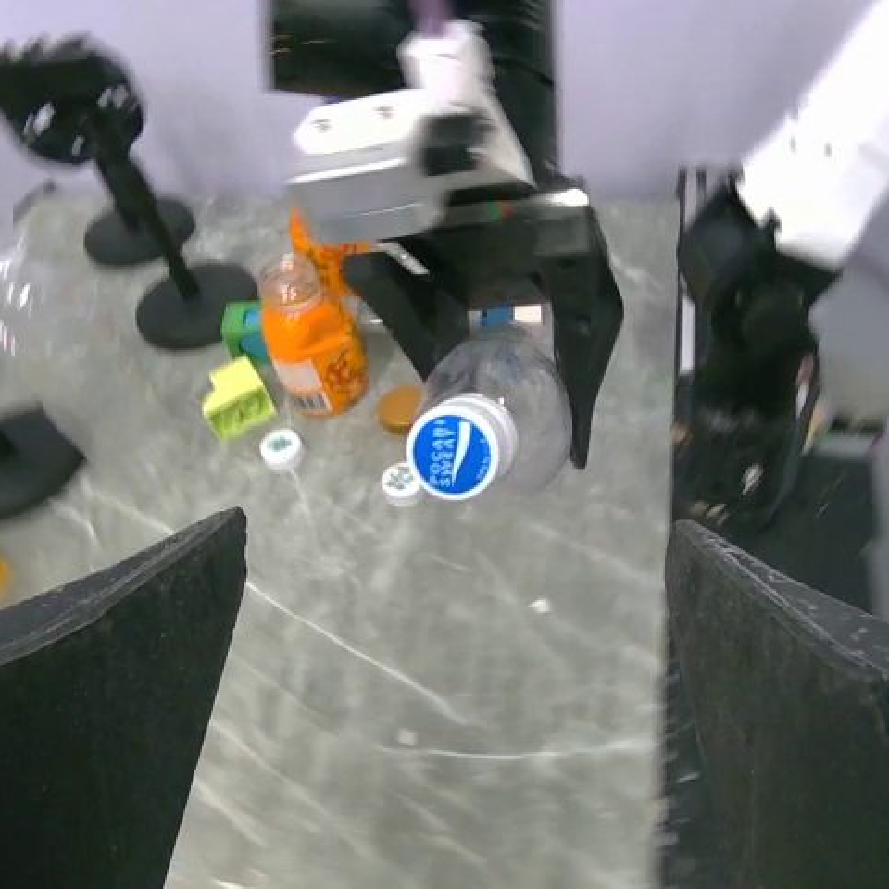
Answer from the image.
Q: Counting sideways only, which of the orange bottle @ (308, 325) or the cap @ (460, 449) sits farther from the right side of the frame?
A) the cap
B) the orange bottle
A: B
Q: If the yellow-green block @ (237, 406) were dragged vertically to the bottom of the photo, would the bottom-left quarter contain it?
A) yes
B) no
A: A
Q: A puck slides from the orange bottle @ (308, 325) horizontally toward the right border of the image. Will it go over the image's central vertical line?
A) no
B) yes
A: B
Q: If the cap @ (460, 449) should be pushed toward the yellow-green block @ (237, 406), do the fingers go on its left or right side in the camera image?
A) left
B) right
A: B
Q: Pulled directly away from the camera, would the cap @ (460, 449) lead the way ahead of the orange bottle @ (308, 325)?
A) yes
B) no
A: B
